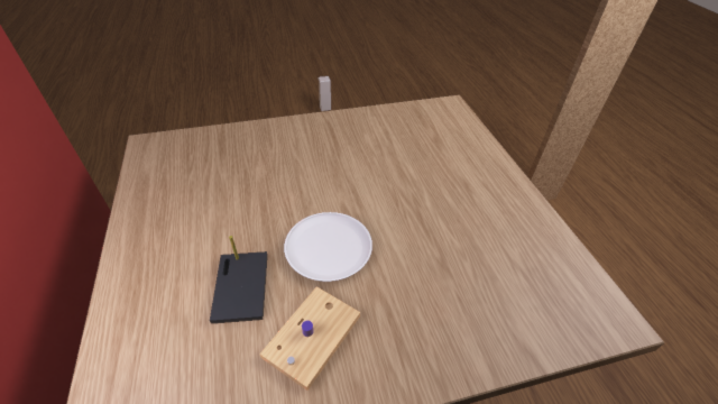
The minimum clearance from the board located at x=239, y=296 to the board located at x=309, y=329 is 3.8 cm.
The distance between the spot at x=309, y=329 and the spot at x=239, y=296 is 13.3 cm.
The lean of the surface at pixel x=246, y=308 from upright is 90°.
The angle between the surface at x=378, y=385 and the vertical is 90°.
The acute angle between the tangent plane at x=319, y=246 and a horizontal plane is 0°.
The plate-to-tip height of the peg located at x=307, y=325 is 1.8 cm.
